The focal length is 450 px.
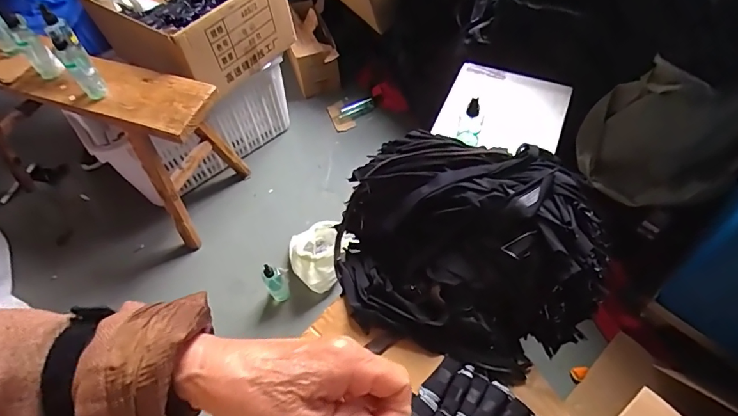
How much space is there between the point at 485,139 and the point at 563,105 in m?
0.227

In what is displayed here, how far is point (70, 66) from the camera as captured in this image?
3.494ft

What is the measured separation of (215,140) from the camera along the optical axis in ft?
4.477

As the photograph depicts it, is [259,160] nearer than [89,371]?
No

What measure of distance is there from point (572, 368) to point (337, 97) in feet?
4.060

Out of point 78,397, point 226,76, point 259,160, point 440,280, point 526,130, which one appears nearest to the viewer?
point 78,397

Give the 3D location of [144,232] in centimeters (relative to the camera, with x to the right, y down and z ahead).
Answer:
(-80.0, 8.8, 159.0)

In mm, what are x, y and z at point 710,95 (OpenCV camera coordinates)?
(703, -231, 919)

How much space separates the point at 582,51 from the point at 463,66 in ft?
0.935

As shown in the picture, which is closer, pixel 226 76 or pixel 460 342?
pixel 460 342

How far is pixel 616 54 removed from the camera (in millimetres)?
1042

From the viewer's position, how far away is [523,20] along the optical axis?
115.0 cm

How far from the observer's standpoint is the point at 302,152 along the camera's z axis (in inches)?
66.13

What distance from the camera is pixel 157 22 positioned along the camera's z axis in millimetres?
1388

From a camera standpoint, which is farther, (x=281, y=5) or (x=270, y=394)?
(x=281, y=5)

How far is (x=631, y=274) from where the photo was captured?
53.39 inches

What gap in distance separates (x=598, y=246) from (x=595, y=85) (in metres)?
0.548

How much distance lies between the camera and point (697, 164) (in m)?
1.035

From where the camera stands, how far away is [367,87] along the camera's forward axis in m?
1.738

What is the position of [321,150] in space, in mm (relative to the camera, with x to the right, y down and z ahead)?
(-179, -217, 1678)

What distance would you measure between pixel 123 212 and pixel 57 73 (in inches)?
22.28

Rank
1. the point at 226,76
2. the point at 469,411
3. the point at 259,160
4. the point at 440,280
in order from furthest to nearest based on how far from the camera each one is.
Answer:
the point at 259,160 > the point at 226,76 > the point at 440,280 > the point at 469,411

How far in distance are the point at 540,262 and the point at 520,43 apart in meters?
0.725
